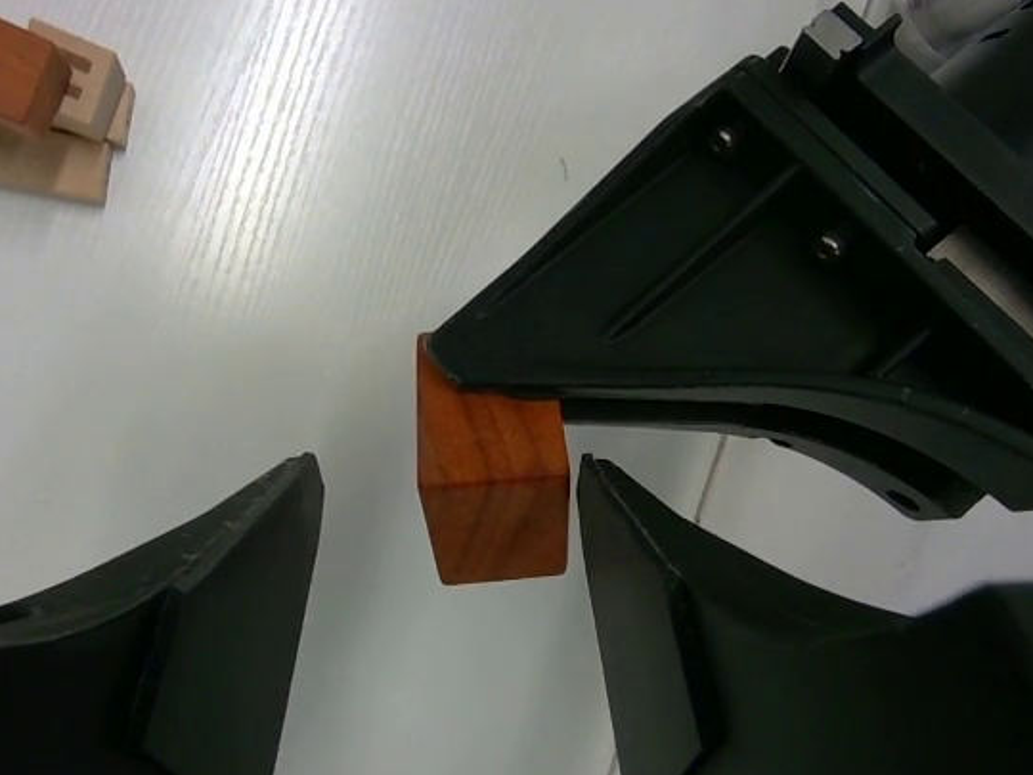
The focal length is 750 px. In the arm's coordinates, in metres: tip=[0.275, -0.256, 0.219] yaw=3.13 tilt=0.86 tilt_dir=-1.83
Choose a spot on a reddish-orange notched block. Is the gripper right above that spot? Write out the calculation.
Reddish-orange notched block: at (492, 452)
Where the gripper would land: (445, 475)
Gap right in the image ≈ 0.009 m
Gap up in the image ≈ 0.005 m
Image right, in the arm's axes = (cos(yaw), sin(yaw)) = (cos(3.13), sin(3.13)) = (-1.000, 0.012)
Image up, in the arm's axes = (-sin(yaw), cos(yaw)) = (-0.012, -1.000)
Move = gap right × image right + gap up × image up = 0.009 × (-1.000, 0.012) + 0.005 × (-0.012, -1.000) = (-0.009, -0.005) m
New position = tip + move = (0.275, -0.256) + (-0.009, -0.005) = (0.266, -0.261) m
Distance to move = √((-0.009)² + (-0.005)²) = 0.010 m
Lined up (within 0.02 m)? 0.010 < 0.02, so yes
